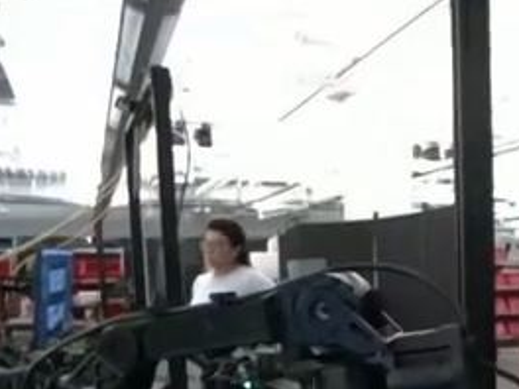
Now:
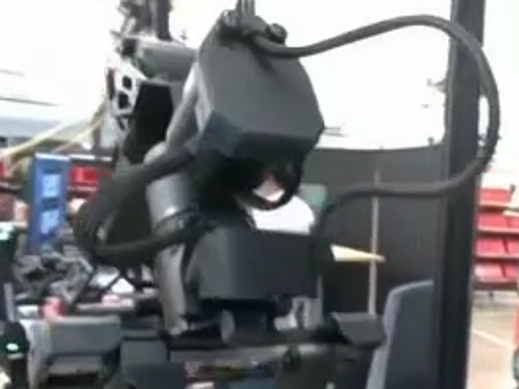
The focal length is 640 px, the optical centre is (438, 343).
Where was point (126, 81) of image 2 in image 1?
moved
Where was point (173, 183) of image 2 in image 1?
moved
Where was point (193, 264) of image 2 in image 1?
moved
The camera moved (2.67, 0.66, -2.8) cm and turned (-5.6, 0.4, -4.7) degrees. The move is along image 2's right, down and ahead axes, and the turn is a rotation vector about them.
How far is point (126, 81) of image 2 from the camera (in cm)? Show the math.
In image 1: it moved, so can't triangulate
Depth ~ 34.8 cm
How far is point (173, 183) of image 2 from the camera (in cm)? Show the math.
In image 1: it moved, so can't triangulate
Depth ~ 32.2 cm
